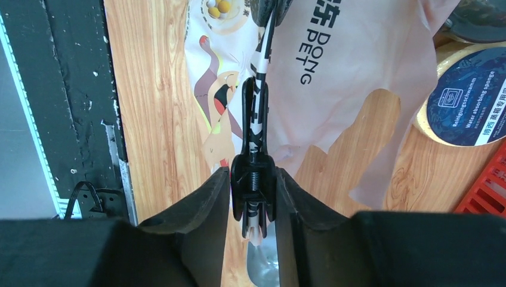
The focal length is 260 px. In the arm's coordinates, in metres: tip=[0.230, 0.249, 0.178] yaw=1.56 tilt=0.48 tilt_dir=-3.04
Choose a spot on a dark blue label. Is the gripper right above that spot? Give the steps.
Dark blue label: at (466, 104)
Where the gripper would land: (240, 173)
Gap right in the image ~ 0.203 m
Gap up in the image ~ 0.010 m
Image right, in the arm's axes = (cos(yaw), sin(yaw)) = (cos(1.56), sin(1.56)) = (0.011, 1.000)
Image up, in the arm's axes = (-sin(yaw), cos(yaw)) = (-1.000, 0.011)
Move = gap right * image right + gap up * image up = 0.203 * (0.011, 1.000) + 0.010 * (-1.000, 0.011) = (-0.008, 0.203) m
Target = tip + move = (0.230, 0.249) + (-0.008, 0.203) = (0.222, 0.452) m
Distance to move = sqrt((-0.008)**2 + 0.203**2) = 0.203 m
Lined up (within 0.02 m)? 0.203 >= 0.02, so no
